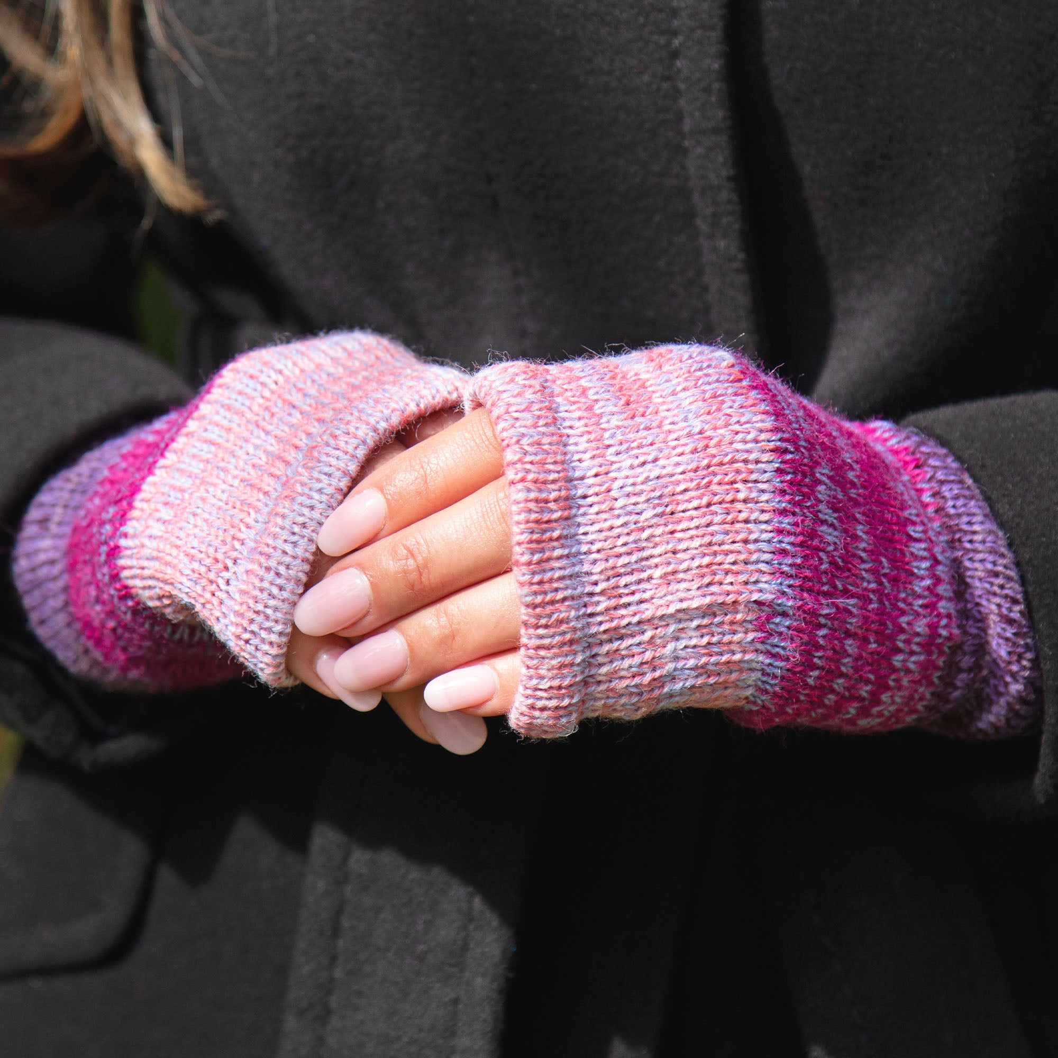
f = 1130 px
I want to know how far the surface at (1051, 583) is from the camera. Roughly is fine. Tell me briefly. Answer: Depth: 13 in.
Camera-to-pink fingerless mitten located at (746, 553) range? Roughly is fine. Tell me briefly. Answer: Roughly 12 in from the viewpoint.
Depth reading at the surface at (452, 522)? Roughly is fine. Tell me briefly. Answer: 12 in, roughly.
Give me the depth of the surface at (650, 597). Roughly is fine. Tell me briefly. Answer: 12 in.
How much is the distance from the pink fingerless mitten located at (746, 553) to the surface at (1051, 583)? Roughly is fine. Tell me briefly. Answer: Approximately 4 in.
Depth to the surface at (173, 665), please. Roughly is fine. Tell me briefly. Answer: Close to 15 in.
